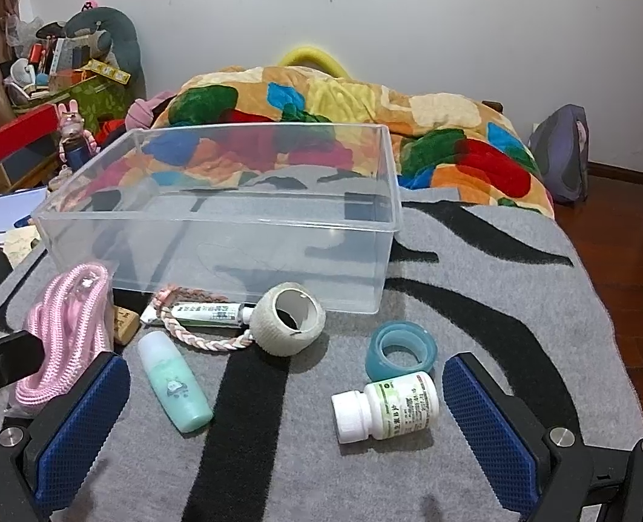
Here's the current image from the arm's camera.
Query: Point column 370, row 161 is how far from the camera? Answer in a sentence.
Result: The depth of point column 370, row 161 is 13.2 inches.
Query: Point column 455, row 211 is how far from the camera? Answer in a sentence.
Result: The depth of point column 455, row 211 is 13.2 inches.
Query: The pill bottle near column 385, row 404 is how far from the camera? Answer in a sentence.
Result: The depth of the pill bottle near column 385, row 404 is 6.4 inches.
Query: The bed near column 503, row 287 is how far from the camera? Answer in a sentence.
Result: The depth of the bed near column 503, row 287 is 10.0 inches.
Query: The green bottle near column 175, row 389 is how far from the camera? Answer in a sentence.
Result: The depth of the green bottle near column 175, row 389 is 7.1 inches.
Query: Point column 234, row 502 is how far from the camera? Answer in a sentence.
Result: The depth of point column 234, row 502 is 5.8 inches.
